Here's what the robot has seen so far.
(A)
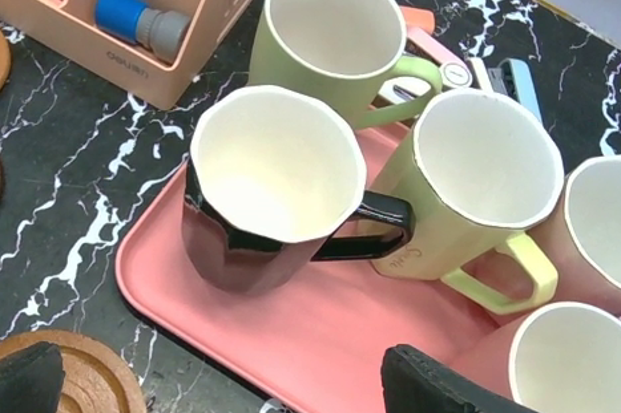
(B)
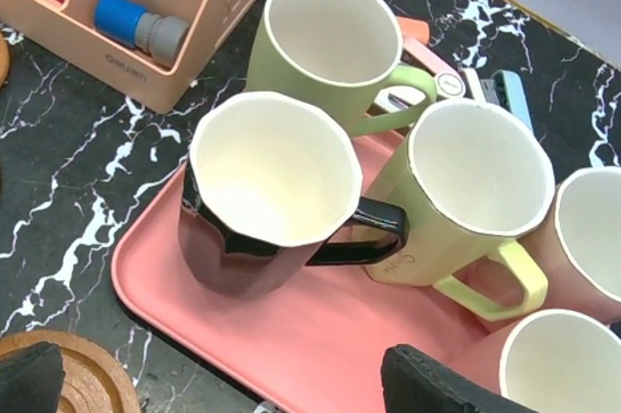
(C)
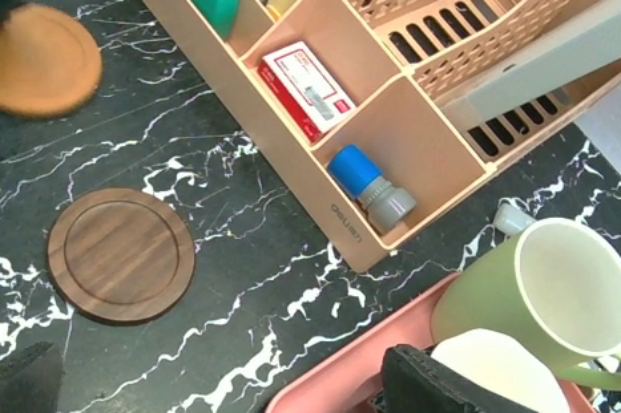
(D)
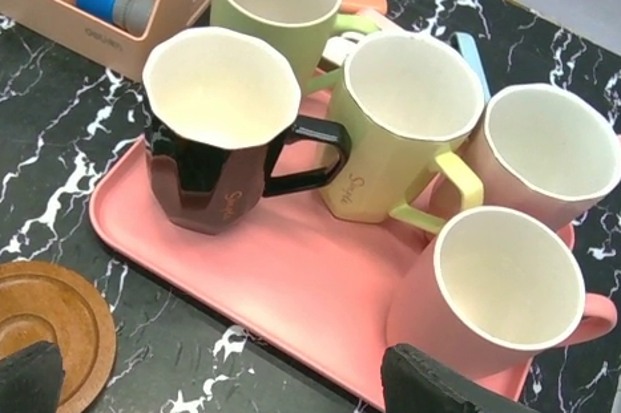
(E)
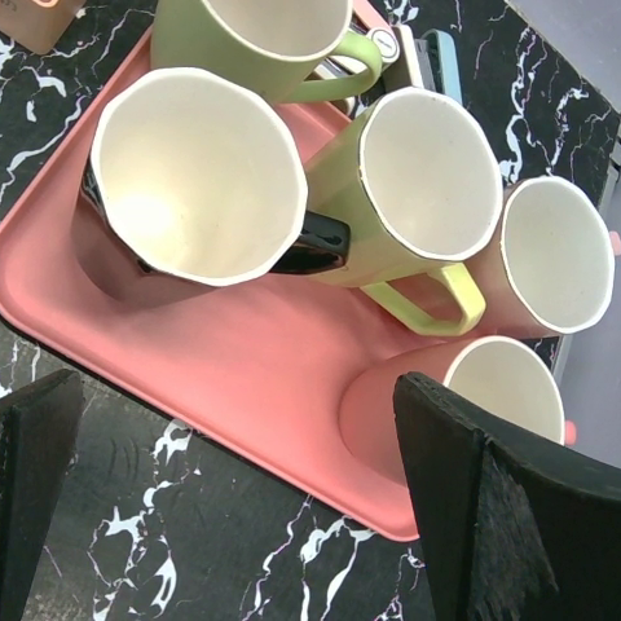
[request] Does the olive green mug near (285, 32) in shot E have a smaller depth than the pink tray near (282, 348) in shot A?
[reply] Yes.
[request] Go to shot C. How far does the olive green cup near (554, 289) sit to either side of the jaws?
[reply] Right 19.3 centimeters.
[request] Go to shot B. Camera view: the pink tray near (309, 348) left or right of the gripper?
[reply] Right.
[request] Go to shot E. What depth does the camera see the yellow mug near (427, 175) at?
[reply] Approx. 28.0 centimeters.
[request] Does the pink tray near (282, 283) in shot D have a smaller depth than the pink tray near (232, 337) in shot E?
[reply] No.
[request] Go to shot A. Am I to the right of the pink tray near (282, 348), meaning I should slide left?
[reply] No.
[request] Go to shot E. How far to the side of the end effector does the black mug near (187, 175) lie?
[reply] Left 2.1 centimeters.
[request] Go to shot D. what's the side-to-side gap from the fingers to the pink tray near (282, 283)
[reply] Right 3.3 centimeters.
